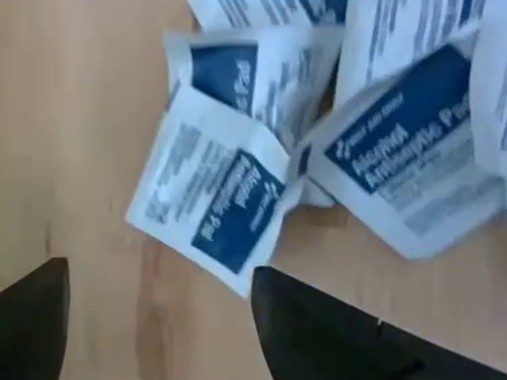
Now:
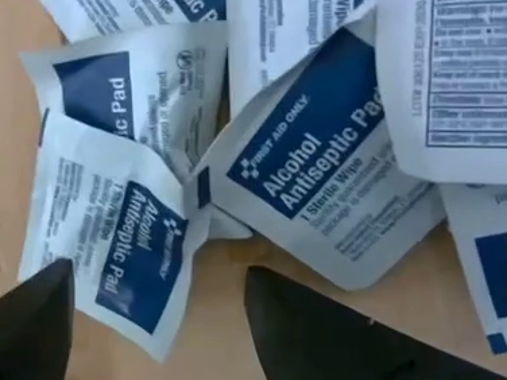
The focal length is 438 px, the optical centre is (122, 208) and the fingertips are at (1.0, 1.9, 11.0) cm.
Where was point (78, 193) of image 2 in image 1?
[193, 154]
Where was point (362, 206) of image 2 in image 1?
[434, 191]
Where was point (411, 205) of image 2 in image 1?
[479, 194]
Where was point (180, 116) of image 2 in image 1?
[293, 101]
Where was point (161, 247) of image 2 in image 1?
[255, 206]
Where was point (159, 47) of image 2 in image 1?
[286, 43]
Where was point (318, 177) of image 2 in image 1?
[401, 162]
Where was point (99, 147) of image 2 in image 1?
[218, 119]
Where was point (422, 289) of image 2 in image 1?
[473, 264]
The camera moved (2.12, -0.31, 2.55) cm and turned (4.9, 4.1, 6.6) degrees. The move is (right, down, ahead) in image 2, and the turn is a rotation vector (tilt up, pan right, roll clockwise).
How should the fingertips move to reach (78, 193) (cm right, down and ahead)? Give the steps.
Same point in image 1: (193, 154)
Lens distortion: small
With the camera's turn undone = (193, 154) rotated by (-4.9, -4.1, -6.6) degrees = (156, 186)
Disparity in x = 156 - 78 = 78 px
Pixels from centre = 156 - 122 = 34 px
Depth = (focal length * move right - pixels from centre * move ahead) / disparity = (438 * 2.12 - 34 * 2.55) / 78 = (928.56 - 86.7) / 78 = 841.86 / 78 = 10.8 cm
Right of the camera = (x - centre x) * depth / focal length = (78 - 122) * 10.8 / 438 = -1.1 cm
Down from the camera = (y - centre y) * depth / focal length = (193 - 208) * 10.8 / 438 = -0.4 cm
Offset = (right, down, depth) - fingertips = (-1.1, -0.4, 10.8) - (1.0, 1.9, 11.0) = (-2.1, -2.3, -0.2) cm
Between the fingers? no
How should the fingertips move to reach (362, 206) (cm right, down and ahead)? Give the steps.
Same point in image 1: (434, 191)
Lens distortion: small, but the point shifts too little to triangulate reliably
Depth by eye ≈ 9.3 cm
Right of the camera = (x - centre x) * depth / focal length = (362 - 122) * 9.3 / 438 = 5.1 cm
Down from the camera = (y - centre y) * depth / focal length = (206 - 208) * 9.3 / 438 = 0.0 cm
Offset = (right, down, depth) - fingertips = (5.1, 0.0, 9.3) - (1.0, 1.9, 11.0) = (4.1, -1.9, -1.7) cm
Between the fingers? no
